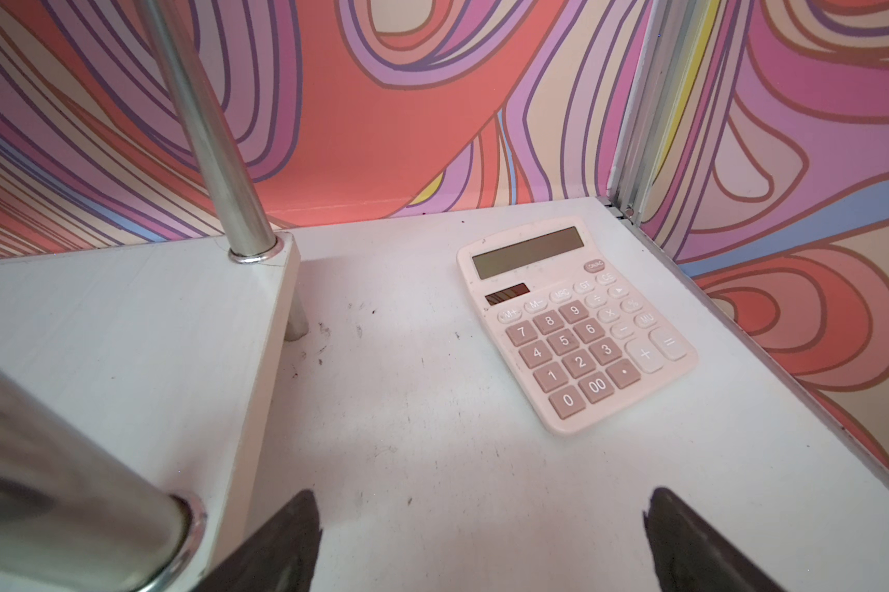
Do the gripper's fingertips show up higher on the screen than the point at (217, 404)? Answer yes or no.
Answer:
No.
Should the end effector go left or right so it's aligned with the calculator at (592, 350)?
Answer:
Going by the photo, right.
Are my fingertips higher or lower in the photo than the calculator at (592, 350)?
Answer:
The fingertips are lower in the photo.
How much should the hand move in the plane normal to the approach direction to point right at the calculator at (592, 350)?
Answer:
Go 0.074 m to the right and 0.040 m down.
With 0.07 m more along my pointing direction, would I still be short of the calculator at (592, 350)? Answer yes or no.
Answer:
yes
